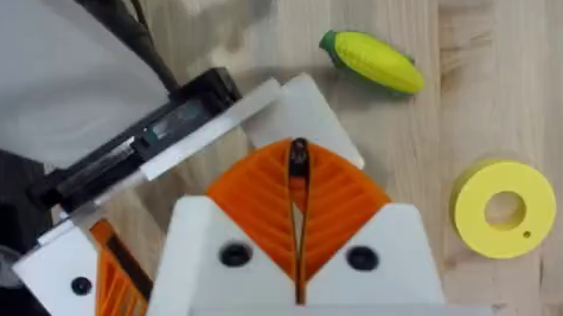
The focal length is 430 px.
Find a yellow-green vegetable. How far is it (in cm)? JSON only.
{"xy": [360, 53], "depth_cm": 34.4}
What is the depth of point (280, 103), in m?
0.20
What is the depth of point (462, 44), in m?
0.38
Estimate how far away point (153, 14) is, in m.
0.37
